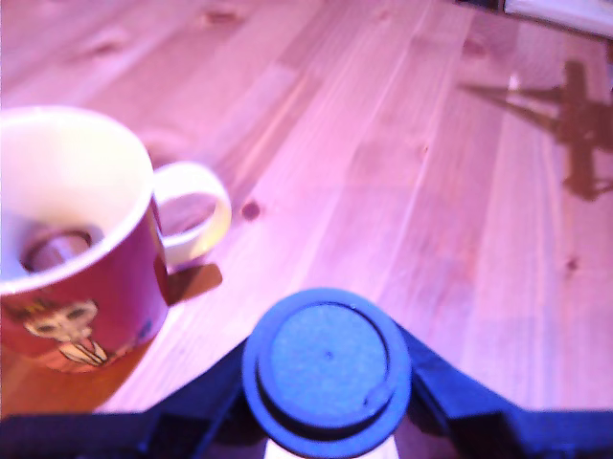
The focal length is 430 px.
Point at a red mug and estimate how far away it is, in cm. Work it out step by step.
Location: (78, 171)
Endpoints: (115, 121), (115, 359)
Span in pixels = 359 - 121 = 238 px
True span ≈ 9.8 cm
Depth = focal length · true span / span in pixels = 430 · 9.8 / 238 = 17.7 cm
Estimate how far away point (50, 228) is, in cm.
19.9
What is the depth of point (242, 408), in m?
0.09
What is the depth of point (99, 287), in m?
0.14
